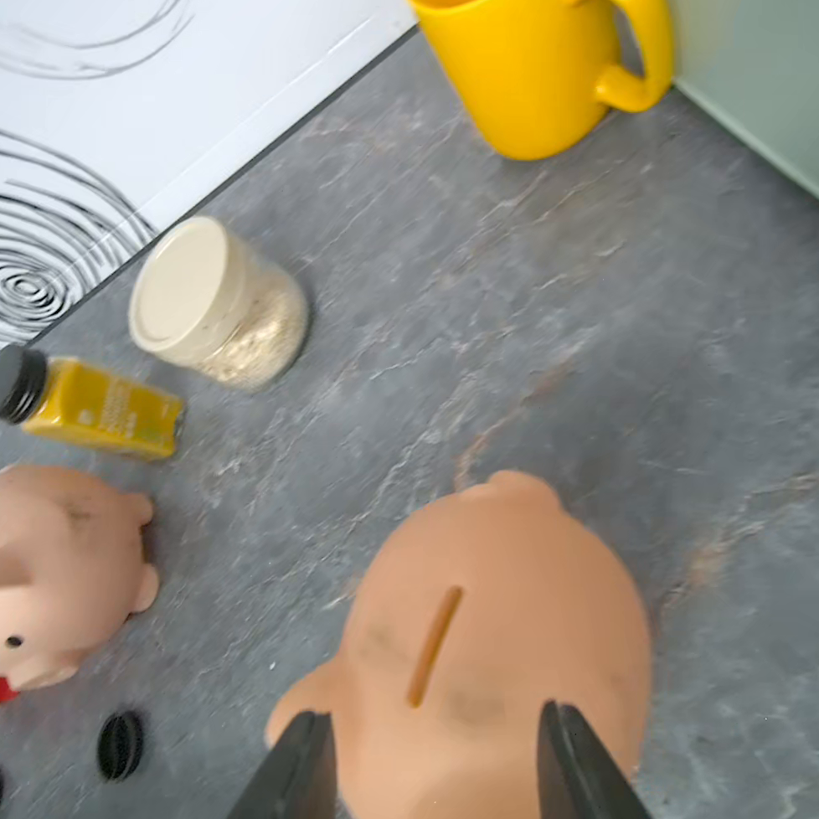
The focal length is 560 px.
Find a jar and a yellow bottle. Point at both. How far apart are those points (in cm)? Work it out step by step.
Jar: pixel (218, 316), depth ≈ 30.2 cm
Yellow bottle: pixel (73, 404), depth ≈ 33.2 cm
Difference in the image plane ≈ 10.6 cm
Depth difference = 33.2 − 30.2 = 3.0 cm
Total distance = √(difference in the image plane² + depth difference²) = √(10.6² + 3.0²) = 11.0 cm
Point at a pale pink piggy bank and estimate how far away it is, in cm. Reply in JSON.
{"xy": [44, 574], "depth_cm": 30.1}
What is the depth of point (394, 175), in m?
0.363
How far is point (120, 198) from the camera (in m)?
0.495
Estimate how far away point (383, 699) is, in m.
0.154
